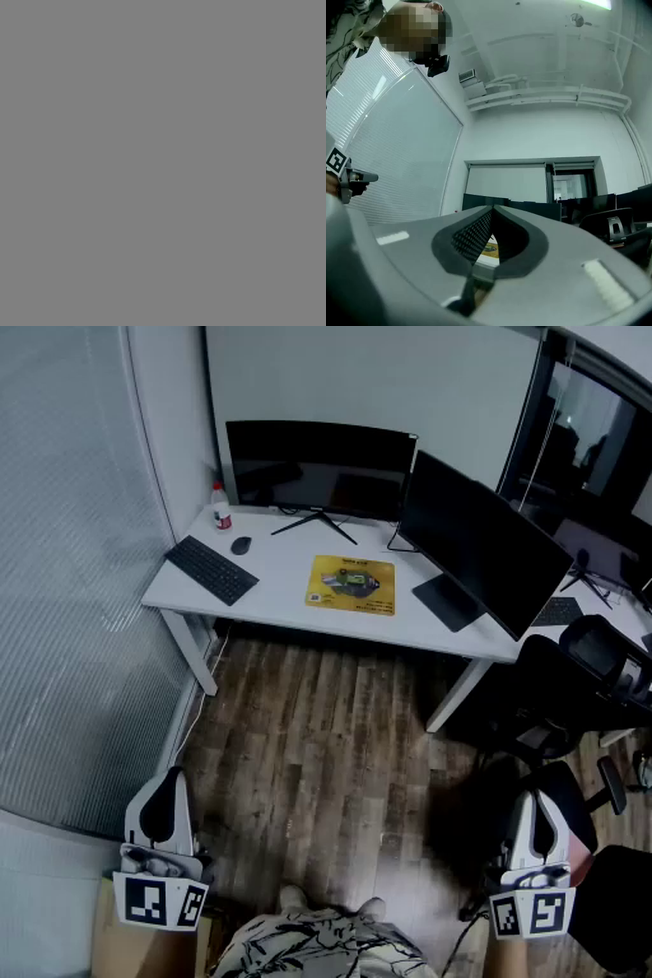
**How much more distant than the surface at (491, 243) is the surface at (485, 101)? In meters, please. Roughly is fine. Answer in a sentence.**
The surface at (485, 101) sits deeper in the scene than the surface at (491, 243), by 1.0 meters.

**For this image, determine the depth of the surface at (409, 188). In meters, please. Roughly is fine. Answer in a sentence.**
Relative to the camera, the surface at (409, 188) sits at a depth of 0.8 meters.

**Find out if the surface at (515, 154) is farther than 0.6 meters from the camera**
Yep.

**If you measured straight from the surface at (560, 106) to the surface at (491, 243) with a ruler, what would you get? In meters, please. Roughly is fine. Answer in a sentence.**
The distance separating the surface at (560, 106) and the surface at (491, 243) is roughly 2.3 meters.

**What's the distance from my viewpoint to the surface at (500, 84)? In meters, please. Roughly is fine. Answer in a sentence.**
In camera coordinates, the surface at (500, 84) has a depth of 1.3 meters.

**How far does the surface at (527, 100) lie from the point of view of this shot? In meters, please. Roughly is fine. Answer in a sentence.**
From where the picture was taken, the surface at (527, 100) is about 1.3 meters away.

